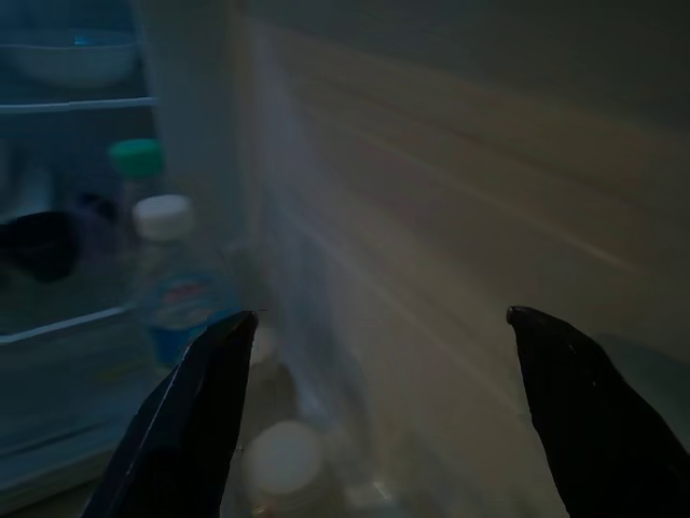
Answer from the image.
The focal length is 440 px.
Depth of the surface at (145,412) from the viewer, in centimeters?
Approximately 7.0 cm
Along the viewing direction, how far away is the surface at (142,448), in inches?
Approximately 2.5 in
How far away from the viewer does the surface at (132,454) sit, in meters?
Approximately 0.064 m
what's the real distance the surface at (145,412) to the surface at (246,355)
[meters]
Approximately 0.030 m
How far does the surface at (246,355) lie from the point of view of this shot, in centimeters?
Approximately 9.8 cm
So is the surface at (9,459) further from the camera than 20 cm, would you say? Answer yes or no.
Yes
